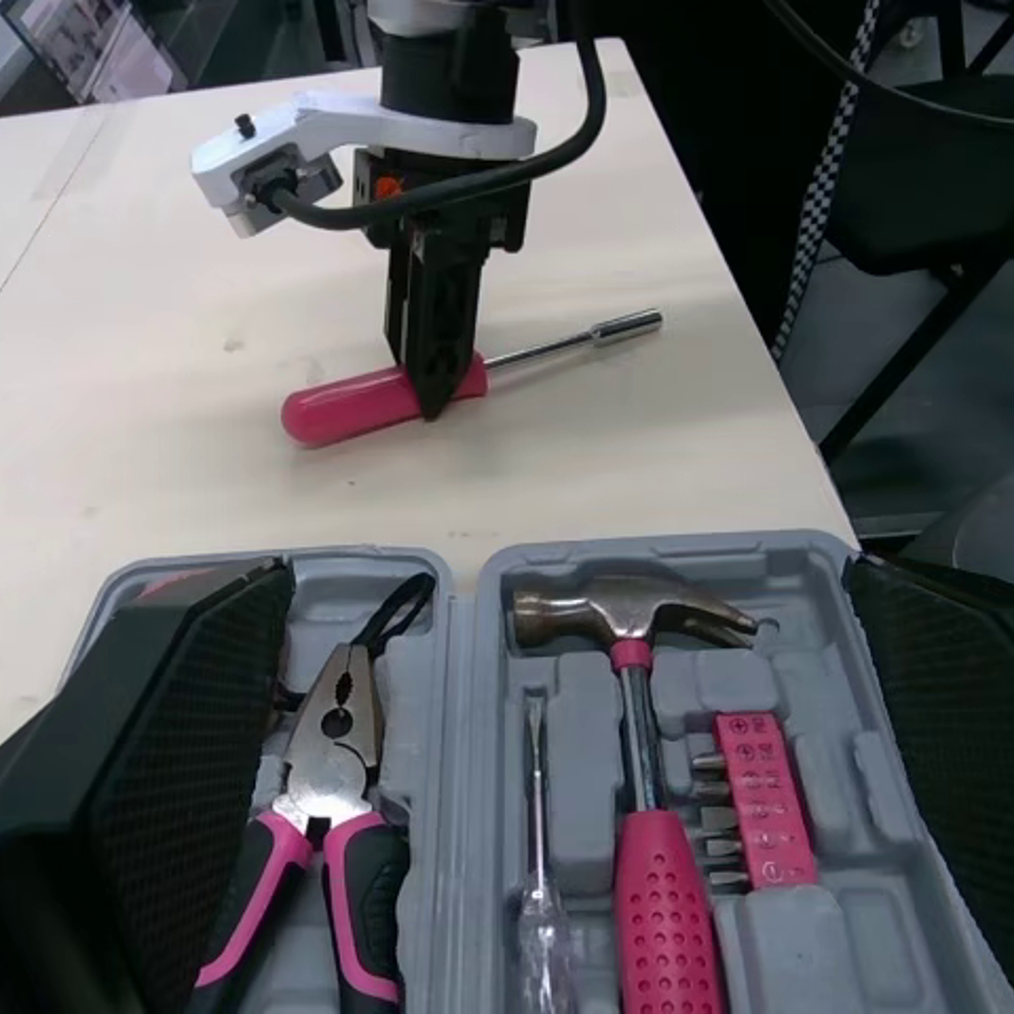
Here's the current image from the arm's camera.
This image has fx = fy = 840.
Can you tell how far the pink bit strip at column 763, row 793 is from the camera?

~21.1 cm

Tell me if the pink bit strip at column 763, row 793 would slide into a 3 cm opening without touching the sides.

yes

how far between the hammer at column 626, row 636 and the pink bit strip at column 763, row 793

~5.8 cm

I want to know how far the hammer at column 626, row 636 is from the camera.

~24.7 cm

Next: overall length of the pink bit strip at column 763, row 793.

~4.4 cm

